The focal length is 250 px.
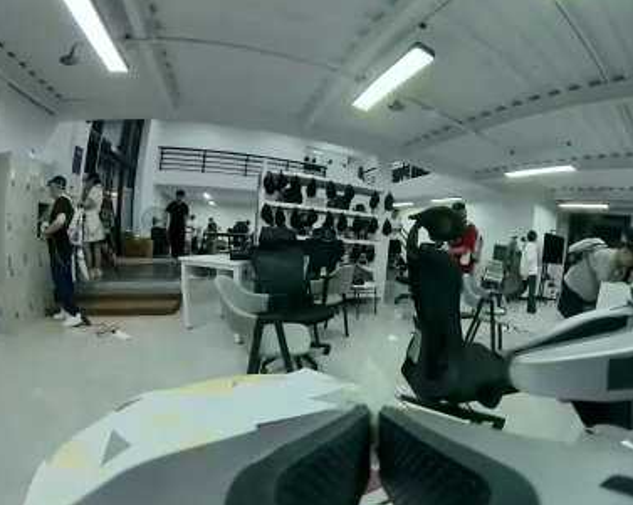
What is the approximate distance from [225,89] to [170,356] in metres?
3.19

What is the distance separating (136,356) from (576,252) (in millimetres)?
4342

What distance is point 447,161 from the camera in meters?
4.28

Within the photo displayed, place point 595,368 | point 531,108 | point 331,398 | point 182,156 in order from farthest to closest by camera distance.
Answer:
point 182,156 > point 531,108 > point 331,398 > point 595,368

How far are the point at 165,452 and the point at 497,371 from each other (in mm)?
1375

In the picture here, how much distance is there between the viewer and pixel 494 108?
8.038ft

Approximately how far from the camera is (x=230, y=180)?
484.8cm

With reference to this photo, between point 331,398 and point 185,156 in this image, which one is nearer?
point 331,398

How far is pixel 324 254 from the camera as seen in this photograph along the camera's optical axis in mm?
3147

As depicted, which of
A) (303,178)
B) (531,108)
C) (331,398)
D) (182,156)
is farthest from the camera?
(182,156)

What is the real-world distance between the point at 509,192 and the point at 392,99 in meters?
3.17

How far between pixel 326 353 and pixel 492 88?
128.30 inches

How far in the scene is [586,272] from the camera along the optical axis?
1.68 m

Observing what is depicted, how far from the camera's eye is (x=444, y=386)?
2.896 ft

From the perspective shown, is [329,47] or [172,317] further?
[172,317]

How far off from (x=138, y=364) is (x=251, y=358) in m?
1.26

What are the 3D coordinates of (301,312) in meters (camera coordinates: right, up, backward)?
(-0.119, -0.444, -1.852)

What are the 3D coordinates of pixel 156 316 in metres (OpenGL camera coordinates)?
(-1.923, -0.707, -2.820)

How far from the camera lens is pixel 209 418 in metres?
0.36

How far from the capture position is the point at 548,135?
248.8 cm

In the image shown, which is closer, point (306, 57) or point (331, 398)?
point (331, 398)

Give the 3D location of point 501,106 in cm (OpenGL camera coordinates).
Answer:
(211.6, 186.1, -236.8)

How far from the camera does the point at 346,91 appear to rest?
2909 mm
